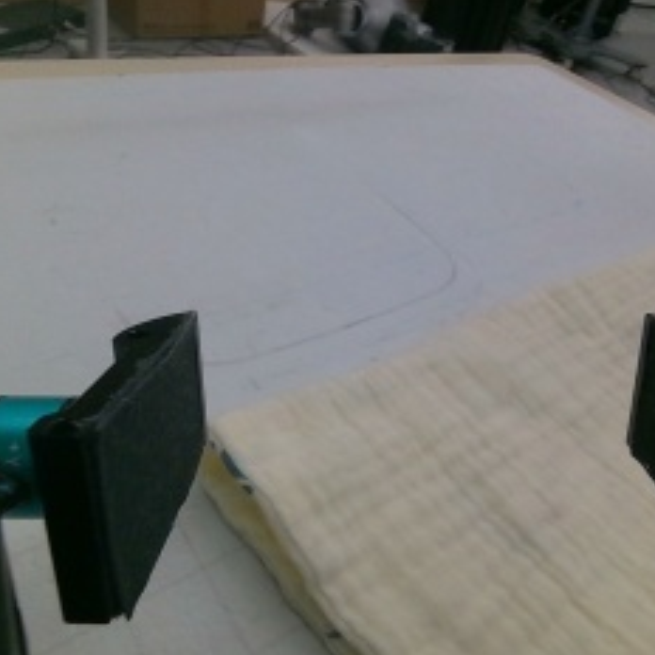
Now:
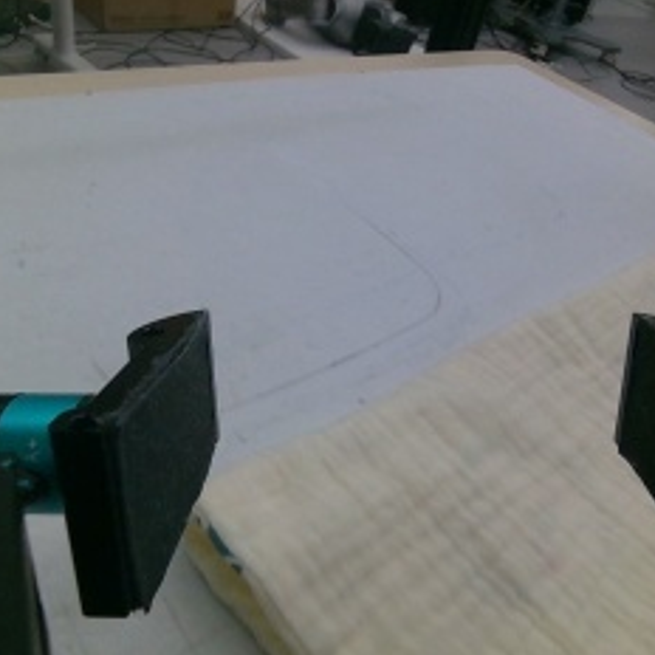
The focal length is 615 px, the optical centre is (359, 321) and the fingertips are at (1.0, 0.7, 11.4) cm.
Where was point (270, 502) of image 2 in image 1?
[283, 435]
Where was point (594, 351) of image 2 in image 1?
[605, 323]
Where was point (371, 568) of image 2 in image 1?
[377, 503]
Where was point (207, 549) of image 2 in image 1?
[220, 476]
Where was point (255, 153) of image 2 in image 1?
[278, 135]
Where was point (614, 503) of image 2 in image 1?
[619, 463]
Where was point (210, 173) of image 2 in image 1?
[234, 151]
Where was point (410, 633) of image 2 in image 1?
[414, 563]
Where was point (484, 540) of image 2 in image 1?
[489, 487]
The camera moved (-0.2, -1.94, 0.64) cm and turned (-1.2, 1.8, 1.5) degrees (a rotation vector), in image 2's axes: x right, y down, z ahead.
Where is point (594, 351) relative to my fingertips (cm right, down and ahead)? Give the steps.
In image 1: (605, 323)
Lens distortion: small
Corrected for the turn = (605, 323) rotated by (1.2, -1.8, -1.5) degrees = (583, 304)
Shift in y = 304 − 351 = -47 px
Pixels from centre = 304 − 321 = -17 px
Depth = (focal length × move down − pixels from centre × move ahead) / shift = (615 × (-1.94) − (-17) × 0.64) / (-47) = (-1193.1 − (-10.88)) / (-47) = -1182.22 / (-47) = 25.2 cm
Right of the camera = (x − centre x) × depth / focal length = (594 − 359) × 25.2 / 615 = 9.6 cm
Down from the camera = (y − centre y) × depth / focal length = (351 − 321) × 25.2 / 615 = 1.2 cm
Offset = (right, down, depth) − fingertips = (9.6, 1.2, 25.2) − (1.0, 0.7, 11.4) = (8.6, 0.5, 13.8) cm
Between the fingers? no
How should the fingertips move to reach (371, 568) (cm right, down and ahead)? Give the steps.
In image 1: (377, 503)
Lens distortion: small
Corrected for the turn = (377, 503) rotated by (1.2, -1.8, -1.5) degrees = (362, 489)
Shift in y = 489 − 568 = -79 px
Pixels from centre = 489 − 321 = 168 px
Depth = (focal length × move down − pixels from centre × move ahead) / shift = (615 × (-1.94) − 168 × 0.64) / (-79) = (-1193.1 − 107.52) / (-79) = -1300.62 / (-79) = 16.5 cm
Right of the camera = (x − centre x) × depth / focal length = (371 − 359) × 16.5 / 615 = 0.3 cm
Down from the camera = (y − centre y) × depth / focal length = (568 − 321) × 16.5 / 615 = 6.6 cm
Offset = (right, down, depth) − fingertips = (0.3, 6.6, 16.5) − (1.0, 0.7, 11.4) = (-0.7, 5.9, 5.1) cm
Between the fingers? no
